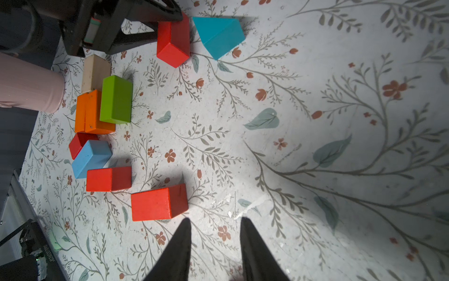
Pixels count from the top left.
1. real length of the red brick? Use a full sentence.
The object referred to as the red brick is roughly 0.065 m long.
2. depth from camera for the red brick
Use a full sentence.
The scene depth at the red brick is 0.166 m.
